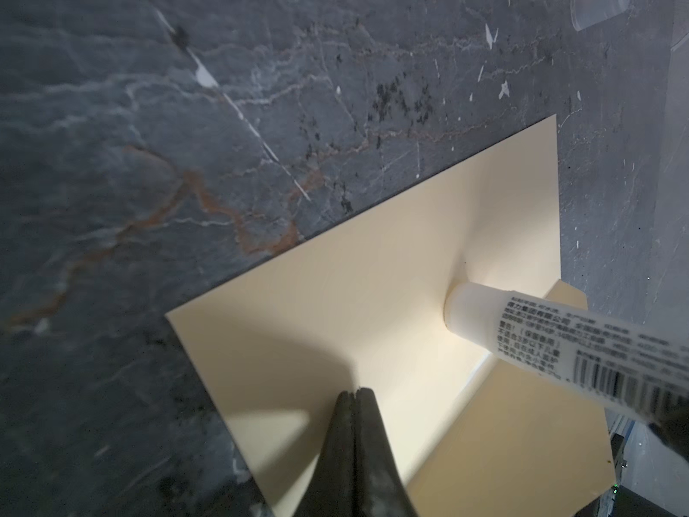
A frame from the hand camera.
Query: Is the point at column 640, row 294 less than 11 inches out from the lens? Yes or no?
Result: No.
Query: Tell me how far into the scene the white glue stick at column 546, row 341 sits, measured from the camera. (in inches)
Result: 3.7 inches.
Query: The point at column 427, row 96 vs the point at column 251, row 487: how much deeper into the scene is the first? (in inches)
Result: 0.9 inches.
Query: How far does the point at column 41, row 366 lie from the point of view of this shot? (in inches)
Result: 2.2 inches.
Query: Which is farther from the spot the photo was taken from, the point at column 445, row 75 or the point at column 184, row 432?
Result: The point at column 445, row 75.
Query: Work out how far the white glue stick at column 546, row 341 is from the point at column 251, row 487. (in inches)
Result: 3.9 inches.
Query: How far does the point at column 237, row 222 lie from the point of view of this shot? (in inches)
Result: 2.8 inches.
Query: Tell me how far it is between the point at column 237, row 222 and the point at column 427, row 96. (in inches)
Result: 3.3 inches.
